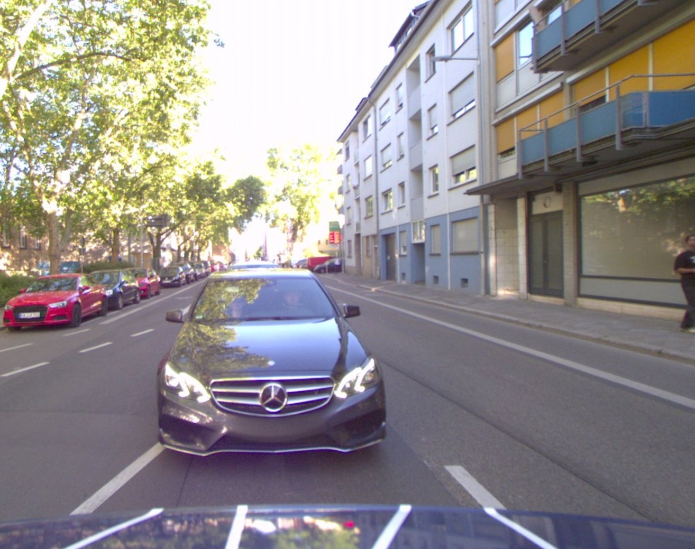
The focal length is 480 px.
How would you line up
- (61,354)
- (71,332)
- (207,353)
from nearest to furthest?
(207,353) < (61,354) < (71,332)

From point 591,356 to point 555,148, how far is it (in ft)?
18.4

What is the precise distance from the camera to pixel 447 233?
2262 cm

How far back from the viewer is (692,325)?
32.4 ft

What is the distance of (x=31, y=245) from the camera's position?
153 feet

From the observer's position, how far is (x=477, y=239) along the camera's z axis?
20.1 metres

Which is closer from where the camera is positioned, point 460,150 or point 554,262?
point 554,262

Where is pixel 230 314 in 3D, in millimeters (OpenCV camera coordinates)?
(-1418, 475, 5499)

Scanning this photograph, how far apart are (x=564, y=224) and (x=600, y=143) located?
3.98 metres

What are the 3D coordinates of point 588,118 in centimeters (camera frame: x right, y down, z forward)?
(488, -334, 1156)

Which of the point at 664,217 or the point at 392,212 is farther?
the point at 392,212

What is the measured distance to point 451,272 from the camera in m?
22.3

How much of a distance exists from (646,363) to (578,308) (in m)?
5.75

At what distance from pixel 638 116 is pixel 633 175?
2543mm

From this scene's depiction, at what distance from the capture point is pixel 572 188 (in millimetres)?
14501

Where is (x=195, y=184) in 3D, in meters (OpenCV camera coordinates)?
(-10.61, -6.16, 31.41)

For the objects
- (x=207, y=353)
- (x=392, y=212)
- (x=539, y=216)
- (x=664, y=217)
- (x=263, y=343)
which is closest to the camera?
(x=207, y=353)

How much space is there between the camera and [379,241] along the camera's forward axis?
33541mm

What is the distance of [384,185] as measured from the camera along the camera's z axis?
3219 cm

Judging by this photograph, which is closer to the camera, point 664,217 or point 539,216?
point 664,217

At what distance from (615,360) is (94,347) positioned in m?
9.49

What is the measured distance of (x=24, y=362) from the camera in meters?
7.69

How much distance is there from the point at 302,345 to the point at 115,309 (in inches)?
582
